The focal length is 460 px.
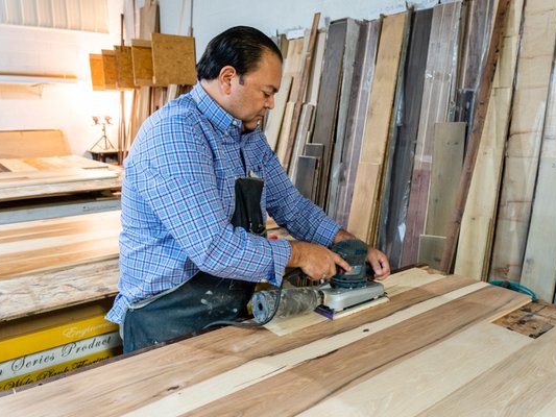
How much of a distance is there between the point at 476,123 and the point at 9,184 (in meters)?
3.38

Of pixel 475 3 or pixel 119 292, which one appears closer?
pixel 119 292

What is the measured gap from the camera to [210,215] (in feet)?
4.14

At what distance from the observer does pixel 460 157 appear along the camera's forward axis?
107 inches

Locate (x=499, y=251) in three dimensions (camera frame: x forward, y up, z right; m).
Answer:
(2.54, -0.24, 1.23)

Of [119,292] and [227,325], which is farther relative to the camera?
[119,292]

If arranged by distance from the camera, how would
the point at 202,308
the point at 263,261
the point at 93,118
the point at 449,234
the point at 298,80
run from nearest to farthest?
the point at 263,261 < the point at 202,308 < the point at 449,234 < the point at 298,80 < the point at 93,118

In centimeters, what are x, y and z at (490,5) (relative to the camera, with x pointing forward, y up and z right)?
(260, 115, 121)

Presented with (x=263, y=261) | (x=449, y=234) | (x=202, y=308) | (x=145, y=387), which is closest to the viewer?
(x=145, y=387)

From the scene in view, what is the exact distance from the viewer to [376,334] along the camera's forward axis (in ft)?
4.20

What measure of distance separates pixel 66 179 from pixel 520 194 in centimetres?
332

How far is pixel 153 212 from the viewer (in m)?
1.36

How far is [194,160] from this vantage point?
1.29 metres

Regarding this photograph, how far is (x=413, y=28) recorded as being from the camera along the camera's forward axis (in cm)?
301

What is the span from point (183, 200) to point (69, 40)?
6580mm

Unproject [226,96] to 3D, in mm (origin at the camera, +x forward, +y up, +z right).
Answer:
(1457, 352, -160)

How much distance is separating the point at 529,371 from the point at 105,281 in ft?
5.13

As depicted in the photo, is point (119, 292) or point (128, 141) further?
point (128, 141)

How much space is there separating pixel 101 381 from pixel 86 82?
268 inches

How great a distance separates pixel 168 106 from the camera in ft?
4.66

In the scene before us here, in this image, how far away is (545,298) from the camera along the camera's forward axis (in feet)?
7.62

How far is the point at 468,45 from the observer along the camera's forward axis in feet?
8.87

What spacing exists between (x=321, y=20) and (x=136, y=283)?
115 inches
